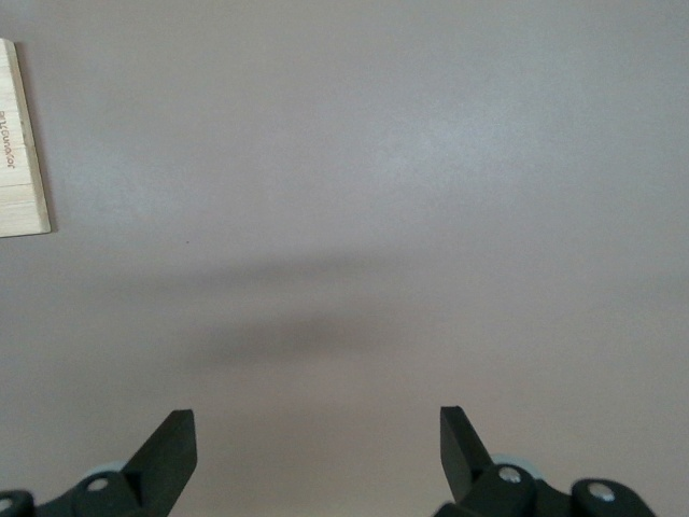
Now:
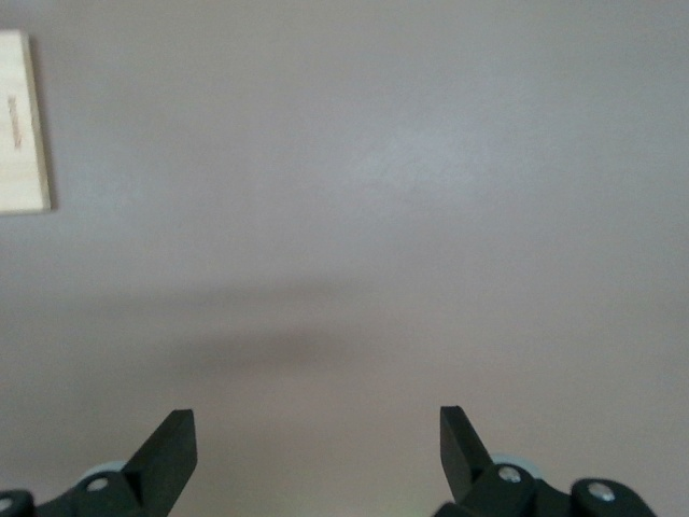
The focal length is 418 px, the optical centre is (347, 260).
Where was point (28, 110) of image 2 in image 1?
[19, 124]
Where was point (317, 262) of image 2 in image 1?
[340, 279]
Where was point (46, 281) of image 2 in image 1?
[52, 308]
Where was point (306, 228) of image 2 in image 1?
[326, 242]
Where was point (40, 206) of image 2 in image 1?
[39, 229]
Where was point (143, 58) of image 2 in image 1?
[138, 59]
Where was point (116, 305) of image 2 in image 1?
[125, 331]
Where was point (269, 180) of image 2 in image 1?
[283, 189]
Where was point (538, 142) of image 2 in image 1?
[598, 130]
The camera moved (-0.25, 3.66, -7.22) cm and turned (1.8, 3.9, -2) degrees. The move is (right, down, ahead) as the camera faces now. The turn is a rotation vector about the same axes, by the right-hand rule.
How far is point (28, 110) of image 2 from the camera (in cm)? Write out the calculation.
In image 1: (19, 124)
Lens distortion: small
Corrected for the turn = (19, 124) rotated by (-1.8, -3.9, 2) degrees = (-21, 119)
Disparity in x = -21 − 28 = -49 px
Pixels from centre = -21 − 347 = -368 px
Depth = (focal length × move right − pixels from centre × move ahead) ÷ disparity = (418 × (-0.25) − (-368) × (-7.22)) ÷ (-49) = (-104.5 − 2656.96) ÷ (-49) = -2761.46 ÷ (-49) = 56.4 cm
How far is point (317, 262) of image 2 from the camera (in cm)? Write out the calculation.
In image 1: (340, 279)
Lens distortion: small
Corrected for the turn = (340, 279) rotated by (-1.8, -3.9, 2) degrees = (311, 292)
Disparity in y = 292 − 262 = 30 px
Pixels from centre = 292 − 260 = 32 px
Depth = (focal length × move down − pixels from centre × move ahead) ÷ disparity = (418 × 3.66 − 32 × (-7.22)) ÷ 30 = (1529.88 − (-231.04)) ÷ 30 = 1760.92 ÷ 30 = 58.7 cm
